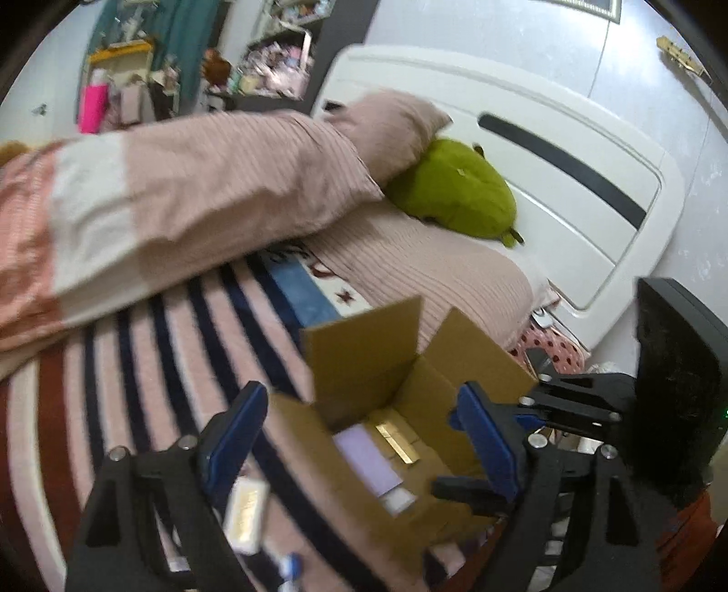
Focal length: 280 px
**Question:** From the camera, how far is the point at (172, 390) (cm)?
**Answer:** Its depth is about 28.9cm.

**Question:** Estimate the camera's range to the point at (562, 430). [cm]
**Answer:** 12.8cm from the camera.

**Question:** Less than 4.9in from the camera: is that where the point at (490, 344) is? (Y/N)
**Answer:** N

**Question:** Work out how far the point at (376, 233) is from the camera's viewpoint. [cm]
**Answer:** Depth: 55.3cm.

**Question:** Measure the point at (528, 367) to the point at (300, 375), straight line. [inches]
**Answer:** ~16.9in

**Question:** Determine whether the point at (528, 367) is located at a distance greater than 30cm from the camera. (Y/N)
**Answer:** Y

